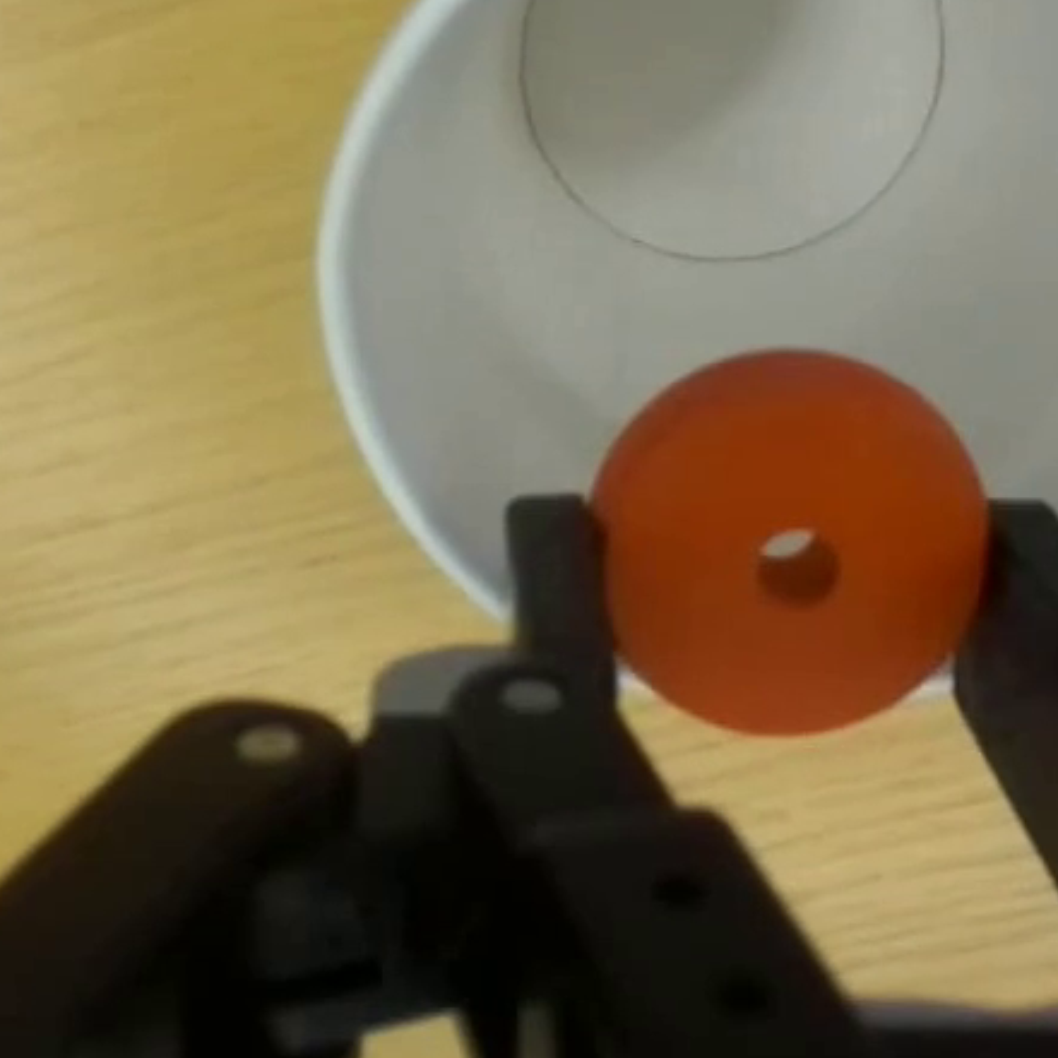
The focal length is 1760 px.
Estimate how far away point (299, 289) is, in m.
0.281
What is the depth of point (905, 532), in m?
0.160
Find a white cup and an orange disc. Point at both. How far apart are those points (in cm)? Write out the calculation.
White cup: at (828, 90), depth: about 25.4 cm
Orange disc: at (785, 498), depth: about 16.0 cm
Difference in the image plane: about 5.7 cm
Depth difference = 25.4 - 16.0 = 9.4 cm
Distance = sqrt(difference in the image plane^2 + depth difference^2) = sqrt(5.7^2 + 9.4^2) = 11.0 cm
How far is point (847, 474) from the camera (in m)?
0.159
